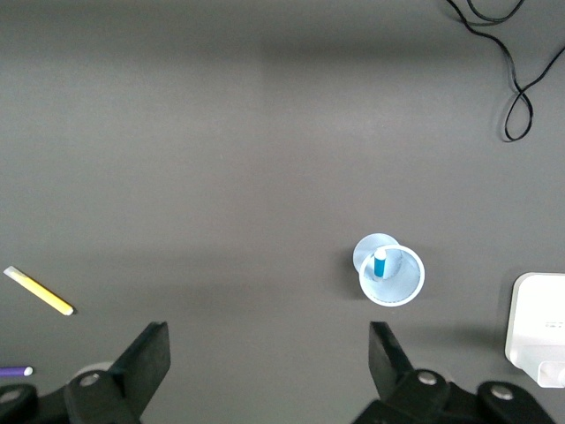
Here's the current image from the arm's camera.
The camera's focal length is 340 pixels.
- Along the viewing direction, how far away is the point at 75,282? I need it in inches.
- 23.5 inches
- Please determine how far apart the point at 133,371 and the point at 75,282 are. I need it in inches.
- 22.7 inches
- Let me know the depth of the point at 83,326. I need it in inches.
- 24.0 inches
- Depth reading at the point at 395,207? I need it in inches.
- 22.0 inches
